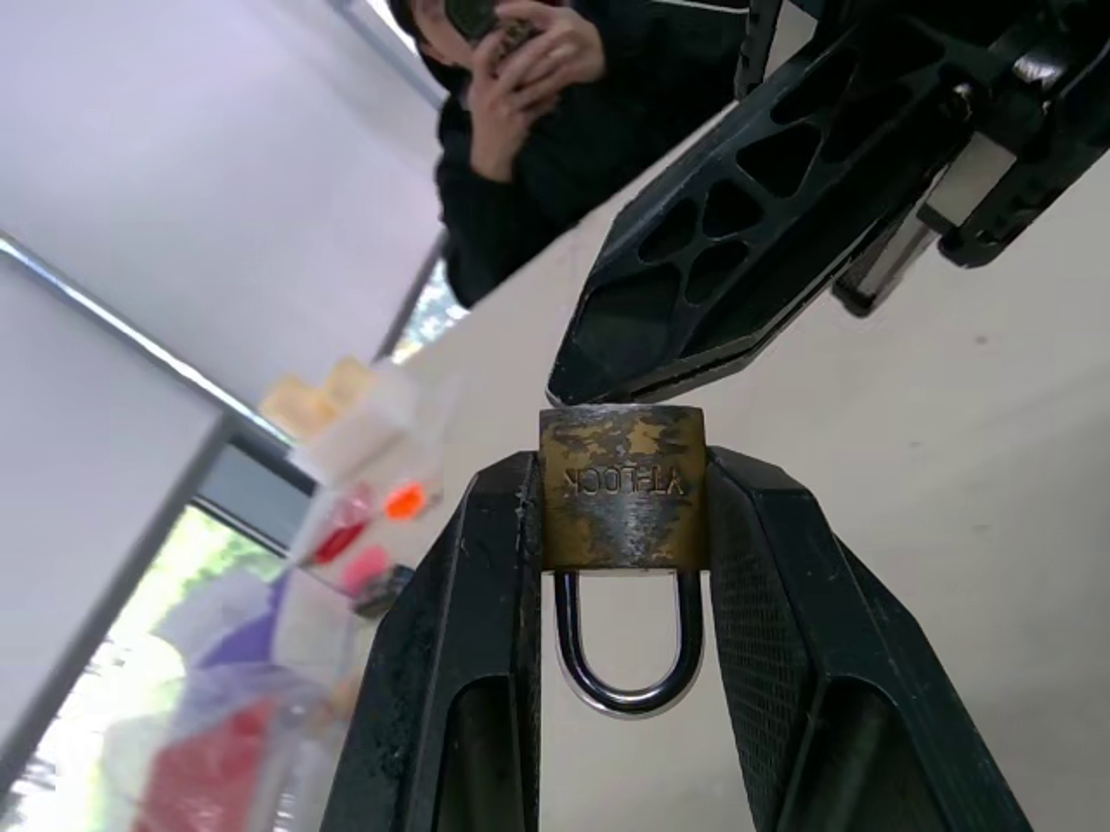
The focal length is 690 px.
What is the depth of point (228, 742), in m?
0.354
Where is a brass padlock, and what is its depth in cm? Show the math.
Pixel: (621, 467)
Edge pixels: (621, 407), (630, 717)
Span in pixels = √((630 - 621)² + (717 - 407)²) = 310 px
Real span ≈ 4.6 cm
Distance from the camera = focal length · real span / span in pixels = 690 · 4.6 / 310 = 10.2 cm
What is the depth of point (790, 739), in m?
0.062
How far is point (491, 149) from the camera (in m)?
0.860
